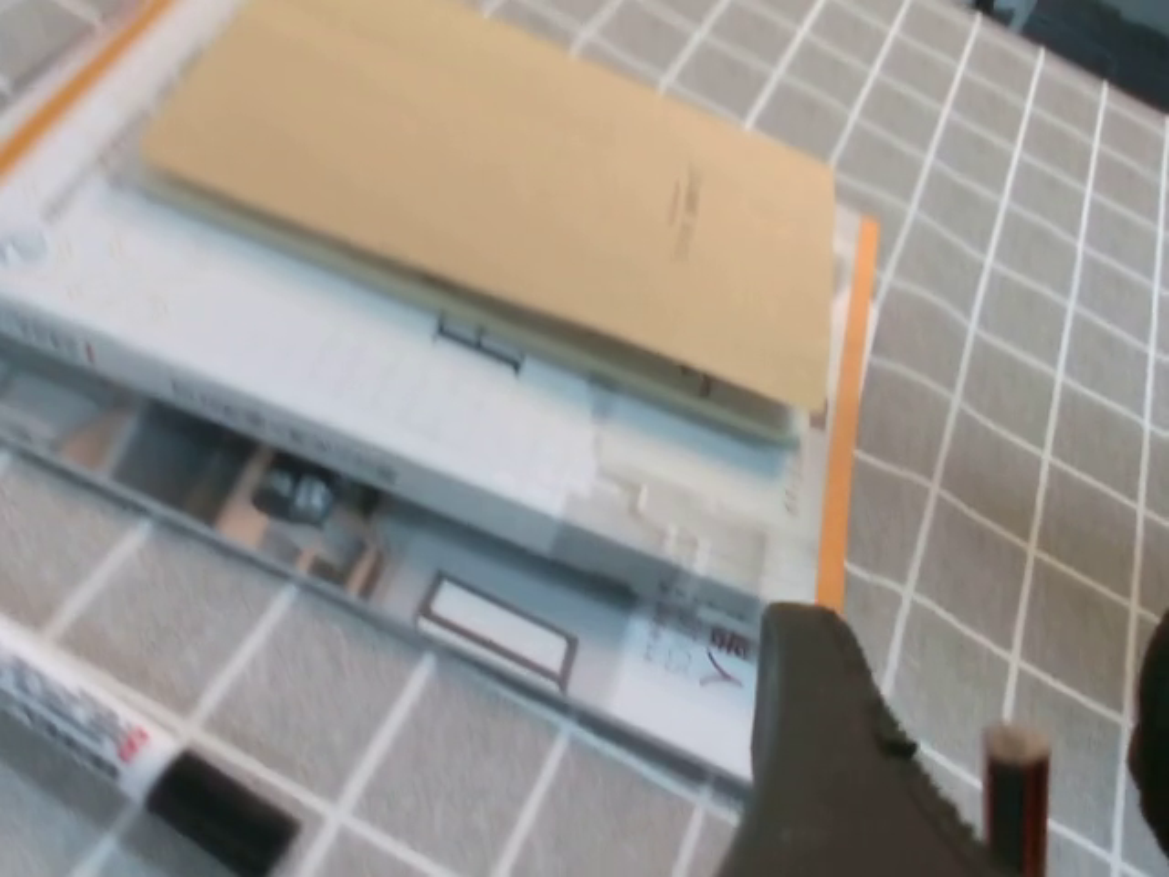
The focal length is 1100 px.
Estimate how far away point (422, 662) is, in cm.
27.9
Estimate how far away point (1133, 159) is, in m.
0.556
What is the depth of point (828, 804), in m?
0.071
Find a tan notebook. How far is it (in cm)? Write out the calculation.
Location: (415, 136)
Edges: (204, 57), (829, 311)
Apparent size = sqrt((829 - 204)^2 + (311 - 57)^2) = 675 px
Actual size: about 20.8 cm
Distance = focal length * actual size / apparent size = 1100 * 20.8 / 675 = 33.9 cm
